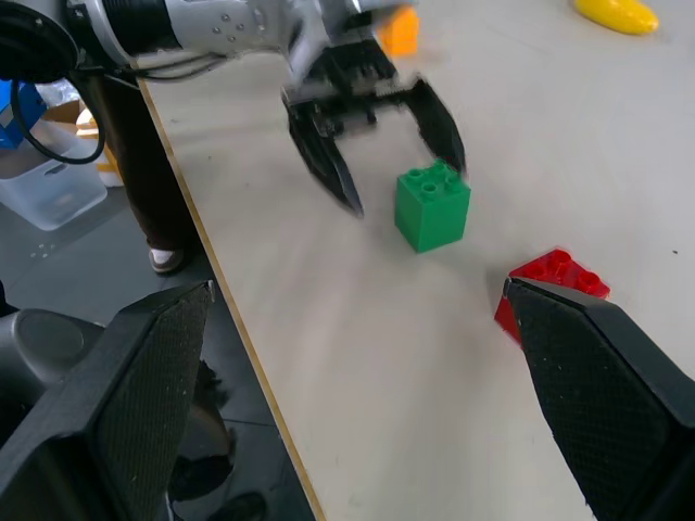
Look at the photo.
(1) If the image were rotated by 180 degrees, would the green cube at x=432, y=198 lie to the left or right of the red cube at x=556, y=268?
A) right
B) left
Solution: A)
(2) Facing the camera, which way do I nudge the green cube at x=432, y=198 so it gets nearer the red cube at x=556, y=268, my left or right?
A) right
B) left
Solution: B)
